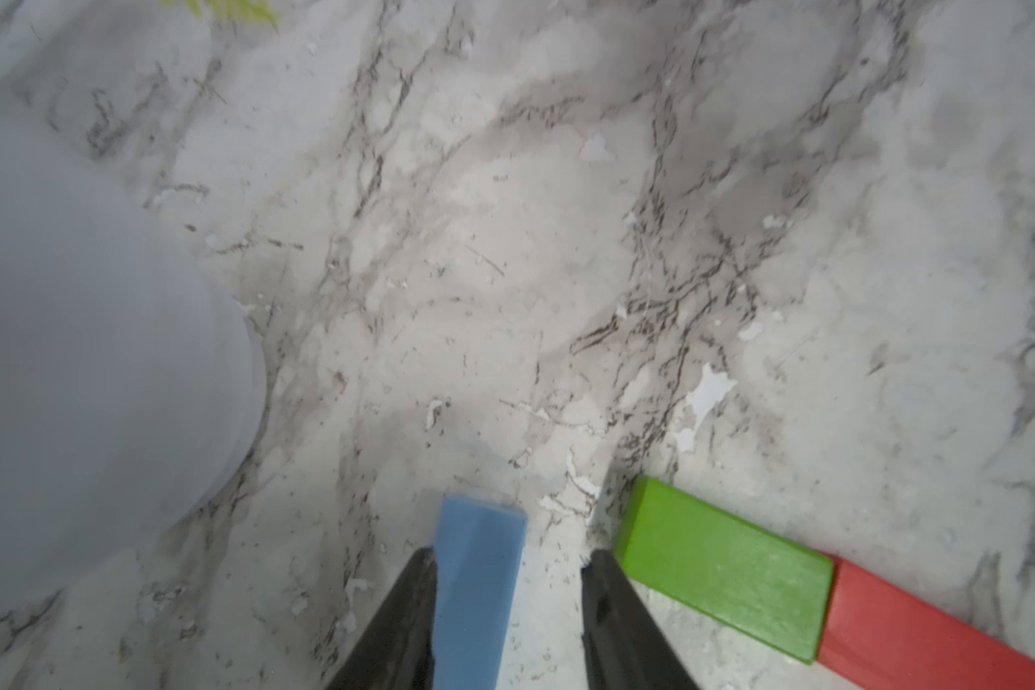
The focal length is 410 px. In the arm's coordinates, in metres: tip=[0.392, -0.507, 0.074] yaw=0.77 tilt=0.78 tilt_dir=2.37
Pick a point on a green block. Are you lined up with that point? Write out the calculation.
Green block: at (716, 563)
Spot straight below the gripper: (510, 541)
Error right in the image ≈ 0.064 m
Error up in the image ≈ -0.006 m
Image right, in the arm's axes = (cos(yaw), sin(yaw)) = (cos(0.77), sin(0.77)) = (0.718, 0.696)
Image up, in the arm's axes = (-sin(yaw), cos(yaw)) = (-0.696, 0.718)
Move = error right * image right + error up * image up = 0.064 * (0.718, 0.696) + (-0.006) * (-0.696, 0.718) = (0.050, 0.040) m
New position = tip + move = (0.392, -0.507) + (0.050, 0.040) = (0.442, -0.467) m
Length of the move = sqrt(0.050^2 + 0.040^2) = 0.064 m
Lined up (within 0.02 m)? 0.064 >= 0.02, so no
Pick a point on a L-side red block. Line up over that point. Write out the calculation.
L-side red block: at (893, 643)
Spot straight below the gripper: (510, 541)
Error right in the image ≈ 0.114 m
Error up in the image ≈ -0.027 m
Image right, in the arm's axes = (cos(yaw), sin(yaw)) = (cos(0.77), sin(0.77)) = (0.718, 0.696)
Image up, in the arm's axes = (-sin(yaw), cos(yaw)) = (-0.696, 0.718)
Move = error right * image right + error up * image up = 0.114 * (0.718, 0.696) + (-0.027) * (-0.696, 0.718) = (0.101, 0.060) m
New position = tip + move = (0.392, -0.507) + (0.101, 0.060) = (0.493, -0.447) m
Length of the move = sqrt(0.101^2 + 0.060^2) = 0.117 m
Already lined up (within 0.02 m)? 0.117 >= 0.02, so no
